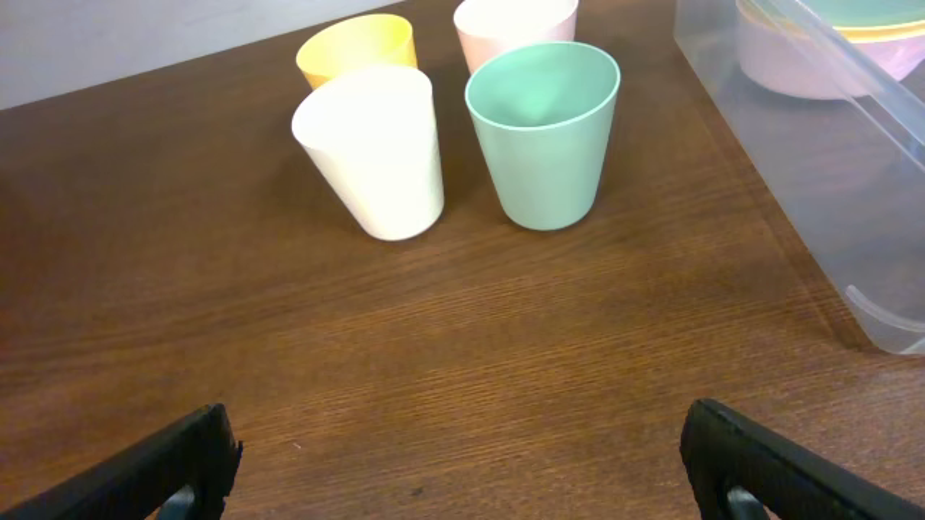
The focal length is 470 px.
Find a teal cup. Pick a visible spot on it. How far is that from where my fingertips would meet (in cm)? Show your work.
Where the fingertips would meet: at (459, 427), depth: about 9.5 cm
Teal cup: at (541, 93), depth: about 27.2 cm
Ahead = object depth - fingertip depth = 27.2 - 9.5 = 17.7 cm
Right of the fingertips: about 4.6 cm
Down from the fingertips: about -13.2 cm
Straight-line distance = sqrt(ahead^2 + right^2 + down^2) = sqrt(17.7^2 + 4.6^2 + (-13.2)^2) = 22.6 cm
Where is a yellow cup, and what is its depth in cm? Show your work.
Position in the image: (367, 41)
Opposite edges: (297, 60), (410, 37)
Span in the image = sqrt((410 - 297)^2 + (60 - 37)^2) = 115 px
True span: about 7.7 cm
Depth = focal length * true span / span in the image = 470 * 7.7 / 115 = 31.5 cm
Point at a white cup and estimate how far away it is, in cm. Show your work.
Position in the image: (364, 123)
Opposite edges: (357, 71), (376, 236)
Span in the image = sqrt((376 - 357)^2 + (236 - 71)^2) = 166 px
True span: about 9.7 cm
Depth = focal length * true span / span in the image = 470 * 9.7 / 166 = 27.5 cm
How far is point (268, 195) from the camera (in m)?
0.358
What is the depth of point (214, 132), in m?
0.434
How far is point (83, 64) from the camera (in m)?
0.541
